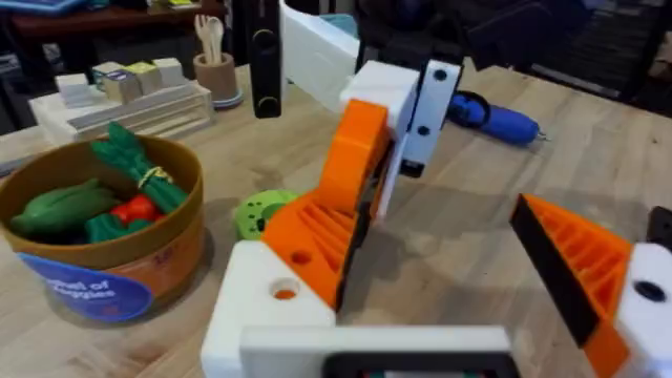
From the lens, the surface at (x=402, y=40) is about 9.0 inches away.
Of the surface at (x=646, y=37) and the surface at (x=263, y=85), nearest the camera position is the surface at (x=263, y=85).
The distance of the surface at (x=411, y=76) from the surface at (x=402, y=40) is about 1.2 inches.
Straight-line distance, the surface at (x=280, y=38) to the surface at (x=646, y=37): 62.9 inches.
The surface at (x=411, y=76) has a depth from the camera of 8.3 inches.
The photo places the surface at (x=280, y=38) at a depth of 12.6 inches.
